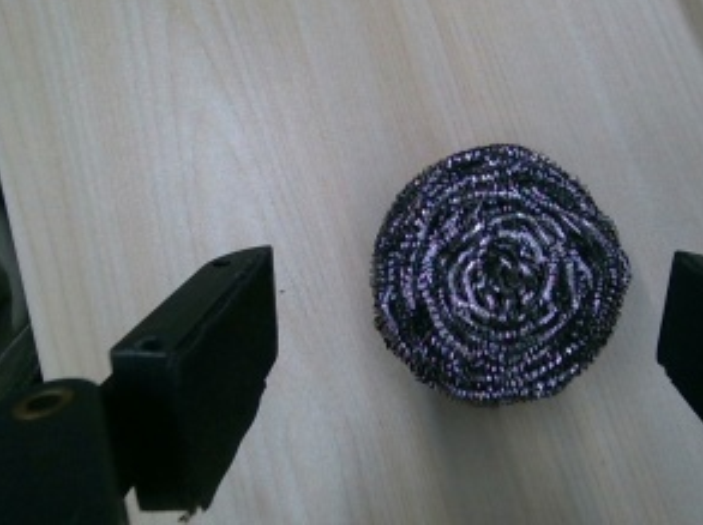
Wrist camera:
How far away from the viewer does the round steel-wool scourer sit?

The scene depth at the round steel-wool scourer is 11.1 cm.

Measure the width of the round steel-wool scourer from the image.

The round steel-wool scourer is roughly 5.6 cm across.

